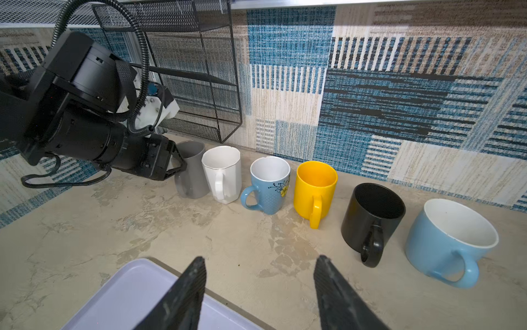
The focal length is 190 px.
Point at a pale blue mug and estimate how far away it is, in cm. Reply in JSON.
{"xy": [448, 237], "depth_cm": 25.8}
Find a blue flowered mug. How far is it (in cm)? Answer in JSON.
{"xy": [269, 185], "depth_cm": 36.0}
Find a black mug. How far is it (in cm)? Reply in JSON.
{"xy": [370, 216], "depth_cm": 30.1}
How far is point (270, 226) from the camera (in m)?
0.404
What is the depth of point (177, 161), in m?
0.358
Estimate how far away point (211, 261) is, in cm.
34.5
